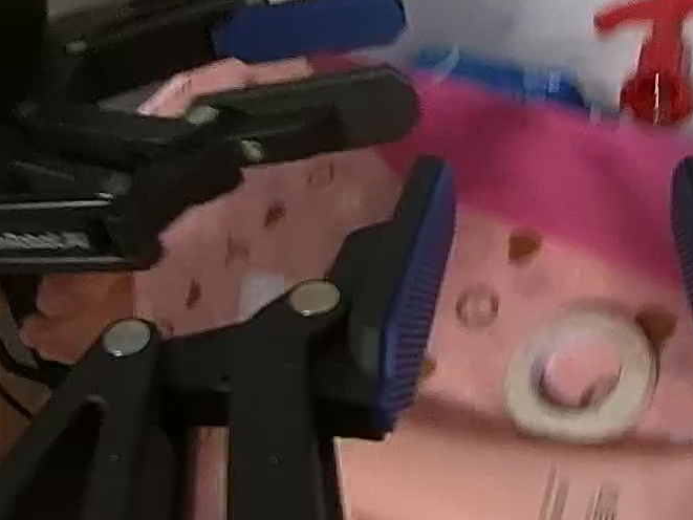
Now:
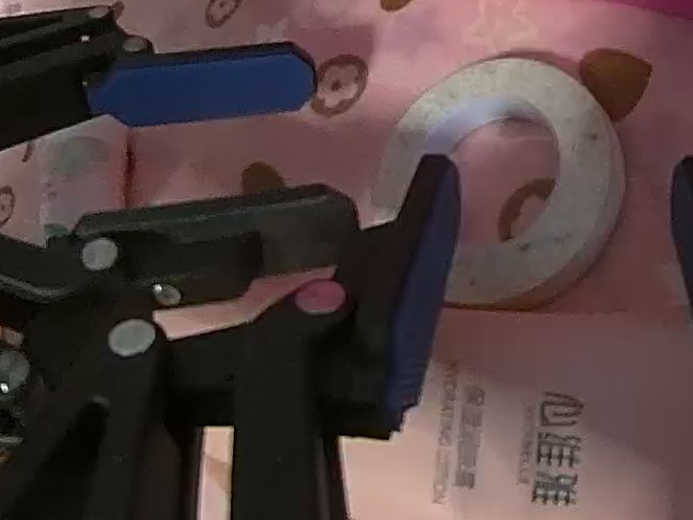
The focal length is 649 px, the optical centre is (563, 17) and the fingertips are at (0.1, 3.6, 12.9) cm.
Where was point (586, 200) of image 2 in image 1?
[634, 390]
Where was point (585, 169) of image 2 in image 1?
[635, 374]
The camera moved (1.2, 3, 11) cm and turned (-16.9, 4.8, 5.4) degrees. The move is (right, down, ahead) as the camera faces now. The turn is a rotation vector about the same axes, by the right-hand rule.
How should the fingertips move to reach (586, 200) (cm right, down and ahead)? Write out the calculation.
Same point in image 1: (634, 390)
Lens distortion: too large to triangulate
Depth: about 12.8 cm
Right of the camera = (x - centre x) * depth / focal length = (586 - 563) * 12.8 / 649 = 0.5 cm
Down from the camera = (y - centre y) * depth / focal length = (200 - 17) * 12.8 / 649 = 3.6 cm
From the fingertips = (right, down, depth) - fingertips = (0.5, 3.6, 12.8) - (0.1, 3.6, 12.9) = (0.4, 0.0, -0.1) cm
If I closed now, would that point be between the fingertips? yes
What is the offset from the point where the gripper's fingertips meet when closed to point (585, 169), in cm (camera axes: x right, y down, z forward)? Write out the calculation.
Same point in image 1: (635, 374)
Lens distortion: too large to triangulate
Depth: about 13.2 cm
Right of the camera = (x - centre x) * depth / focal length = (585 - 563) * 13.2 / 649 = 0.4 cm
Down from the camera = (y - centre y) * depth / focal length = (169 - 17) * 13.2 / 649 = 3.1 cm
From the fingertips = (right, down, depth) - fingertips = (0.4, 3.1, 13.2) - (0.1, 3.6, 12.9) = (0.3, -0.5, 0.3) cm
If I closed now, would that point be between the fingertips? yes
